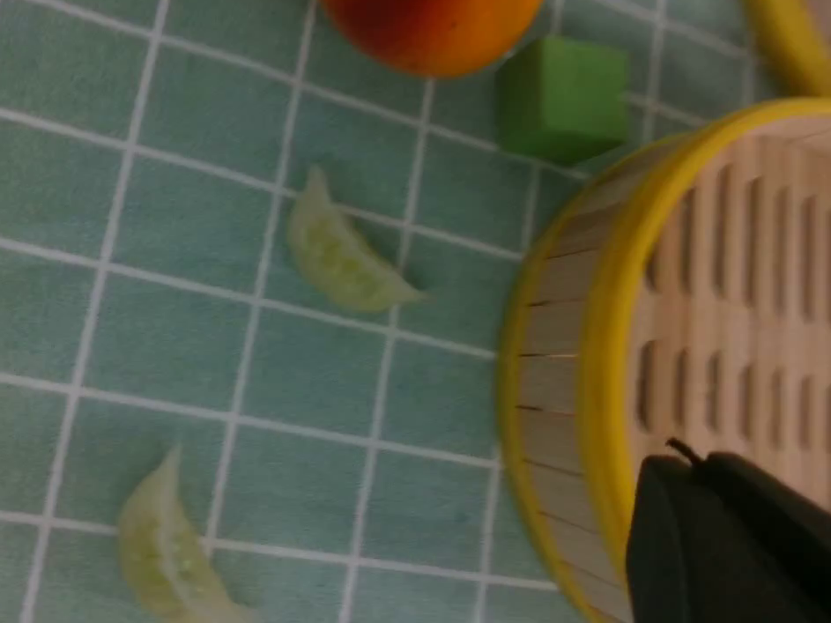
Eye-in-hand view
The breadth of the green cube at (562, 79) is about 1.8 in.
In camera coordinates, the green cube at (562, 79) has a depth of 11.4 in.
